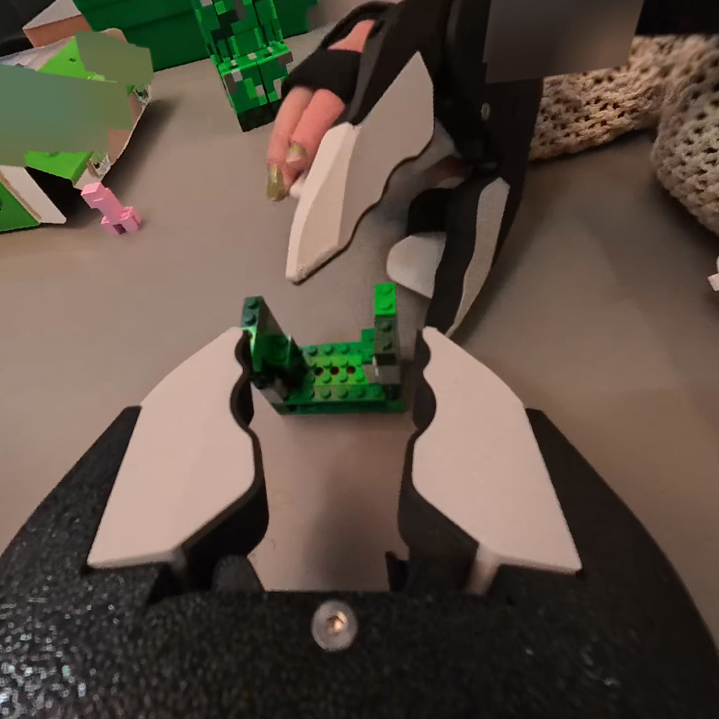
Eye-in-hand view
(1) Along the viewing direction, how far away is the point at (687, 271) (cm)?
Solution: 21.3
(2) Can you tell me whether the point at (193, 587) or the point at (511, 101) is closer to the camera?
Solution: point at (193, 587)
(3) Compute the depth of the point at (488, 550) in camera coordinates. Give it in cm.
Solution: 6.4
(4) How far from the camera would you say the point at (210, 470) is (cm)?
Solution: 7.3
(5) What's the camera depth reading for the point at (364, 488) (cm)?
Solution: 17.1
